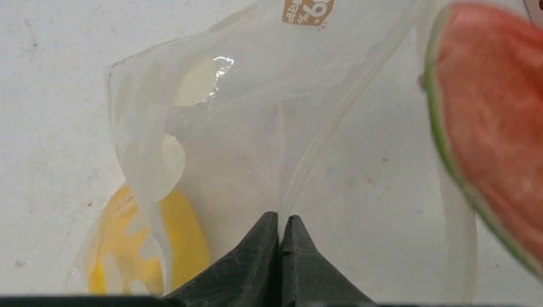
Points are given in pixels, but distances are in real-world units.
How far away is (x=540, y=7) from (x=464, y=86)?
0.314m

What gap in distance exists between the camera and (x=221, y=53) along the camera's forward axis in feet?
1.249

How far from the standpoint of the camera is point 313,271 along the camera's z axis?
0.092m

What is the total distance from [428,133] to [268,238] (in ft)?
0.902

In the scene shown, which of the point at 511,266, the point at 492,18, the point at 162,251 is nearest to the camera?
the point at 492,18

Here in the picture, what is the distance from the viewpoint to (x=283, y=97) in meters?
0.373

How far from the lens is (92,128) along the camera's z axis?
373 mm

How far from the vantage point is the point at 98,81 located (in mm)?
380

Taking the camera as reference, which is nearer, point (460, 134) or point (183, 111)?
point (460, 134)

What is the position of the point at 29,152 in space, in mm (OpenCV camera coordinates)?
(-198, -1, 373)

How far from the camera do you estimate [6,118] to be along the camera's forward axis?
37.9cm

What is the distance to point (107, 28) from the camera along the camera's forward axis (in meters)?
0.387

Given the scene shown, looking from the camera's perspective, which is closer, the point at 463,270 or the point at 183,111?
the point at 463,270

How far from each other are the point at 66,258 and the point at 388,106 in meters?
0.287

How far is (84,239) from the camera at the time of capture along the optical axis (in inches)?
14.11

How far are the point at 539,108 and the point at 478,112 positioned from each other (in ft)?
0.040

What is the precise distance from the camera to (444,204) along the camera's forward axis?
1.134 feet

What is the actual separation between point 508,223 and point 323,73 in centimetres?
28.7

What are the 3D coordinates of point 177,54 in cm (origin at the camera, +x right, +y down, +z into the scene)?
(-7.9, -8.3, 38.1)

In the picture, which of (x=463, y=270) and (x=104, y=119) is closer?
(x=463, y=270)

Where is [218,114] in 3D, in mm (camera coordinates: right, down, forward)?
(-43, -32, 372)

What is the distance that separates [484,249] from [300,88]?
0.198m

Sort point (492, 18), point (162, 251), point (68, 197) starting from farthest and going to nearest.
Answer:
point (68, 197)
point (162, 251)
point (492, 18)
